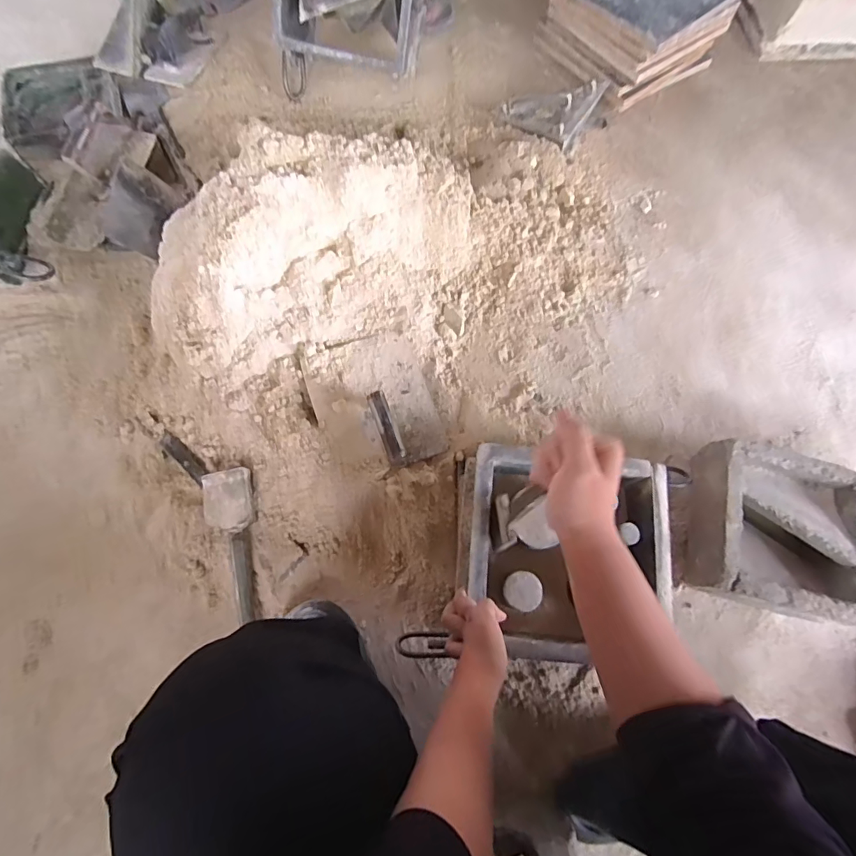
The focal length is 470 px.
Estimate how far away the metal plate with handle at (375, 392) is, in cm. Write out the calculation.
Opposite edges: (348, 340), (396, 467)
Real size ≈ 19.4 cm
Size in pixels = √((396 - 348)² + (467 - 340)²) = 136 px
Depth = focal length · real size / size in pixels = 470 · 19.4 / 136 = 67.0 cm
